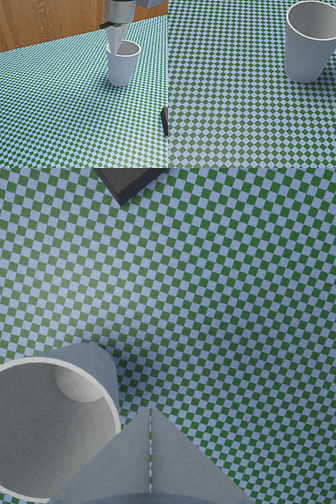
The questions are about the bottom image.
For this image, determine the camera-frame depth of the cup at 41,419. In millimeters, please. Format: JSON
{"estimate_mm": 200}
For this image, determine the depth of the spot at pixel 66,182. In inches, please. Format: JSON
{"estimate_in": 8.5}
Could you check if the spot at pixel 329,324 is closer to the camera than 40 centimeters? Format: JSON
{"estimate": true}
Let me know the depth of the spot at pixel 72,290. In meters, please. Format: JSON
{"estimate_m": 0.233}
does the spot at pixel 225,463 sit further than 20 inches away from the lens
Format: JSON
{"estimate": false}
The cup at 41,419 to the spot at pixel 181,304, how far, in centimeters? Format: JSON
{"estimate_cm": 15.8}
